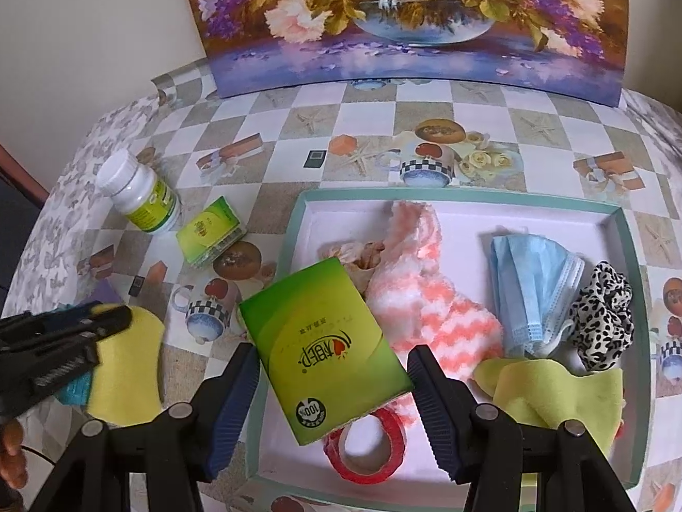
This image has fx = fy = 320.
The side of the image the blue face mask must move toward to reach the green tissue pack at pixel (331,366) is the left.
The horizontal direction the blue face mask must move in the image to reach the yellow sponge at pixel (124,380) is left.
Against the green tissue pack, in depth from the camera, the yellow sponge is farther.
